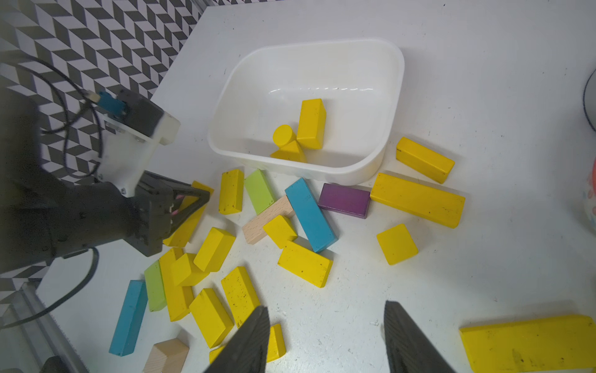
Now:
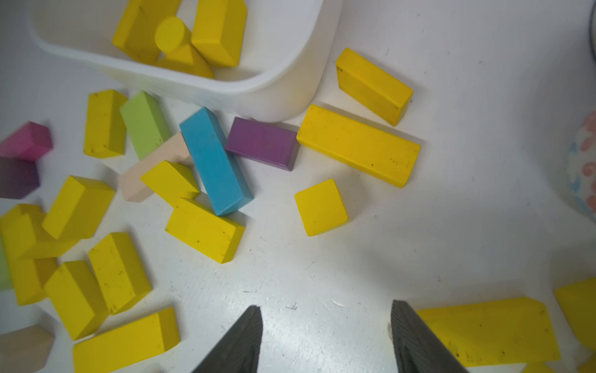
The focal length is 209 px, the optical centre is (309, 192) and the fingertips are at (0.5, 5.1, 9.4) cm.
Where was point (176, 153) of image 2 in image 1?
[283, 209]
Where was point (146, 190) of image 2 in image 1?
[261, 235]
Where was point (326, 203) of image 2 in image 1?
[401, 241]
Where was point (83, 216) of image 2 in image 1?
[218, 255]
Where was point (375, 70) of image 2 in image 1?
[424, 149]
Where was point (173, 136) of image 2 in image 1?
[280, 198]
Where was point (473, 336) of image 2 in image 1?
[533, 344]
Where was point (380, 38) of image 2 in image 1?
[422, 125]
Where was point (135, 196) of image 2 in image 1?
[254, 240]
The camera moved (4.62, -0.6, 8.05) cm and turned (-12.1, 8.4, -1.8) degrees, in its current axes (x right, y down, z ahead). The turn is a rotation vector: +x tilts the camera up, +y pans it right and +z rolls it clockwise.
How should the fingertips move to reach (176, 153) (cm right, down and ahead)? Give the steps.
Match in image 1: (283, 209)
Lens distortion: small
Corrected for the turn = (283, 209) rotated by (12.1, -8.4, 1.8) degrees = (251, 163)
Shift in x = 251 - 176 = 75 px
Pixels from centre = 251 - 309 = -58 px
Depth = (focal length · move right - pixels from centre · move ahead) / shift = (209 · 4.62 - (-58) · 8.05) / 75 = (965.58 - (-466.9)) / 75 = 1432.48 / 75 = 19.1 cm
Right of the camera ≈ -12.2 cm
Down from the camera ≈ -3.4 cm
From the fingertips = (right, down, depth) - fingertips = (-12.2, -3.4, 19.1) - (0.5, 5.1, 9.4) = (-12.7, -8.5, 9.7) cm
Between the fingers? no
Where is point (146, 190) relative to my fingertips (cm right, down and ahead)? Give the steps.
Match in image 1: (261, 235)
Lens distortion: small
Corrected for the turn = (261, 235) rotated by (12.1, -8.4, 1.8) degrees = (228, 189)
Shift in x = 228 - 146 = 82 px
Pixels from centre = 228 - 309 = -81 px
Depth = (focal length · move right - pixels from centre · move ahead) / shift = (209 · 4.62 - (-81) · 8.05) / 82 = (965.58 - (-652.05)) / 82 = 1617.63 / 82 = 19.7 cm
Right of the camera ≈ -15.5 cm
Down from the camera ≈ -0.2 cm
From the fingertips = (right, down, depth) - fingertips = (-15.5, -0.2, 19.7) - (0.5, 5.1, 9.4) = (-16.0, -5.3, 10.3) cm
Between the fingers? no
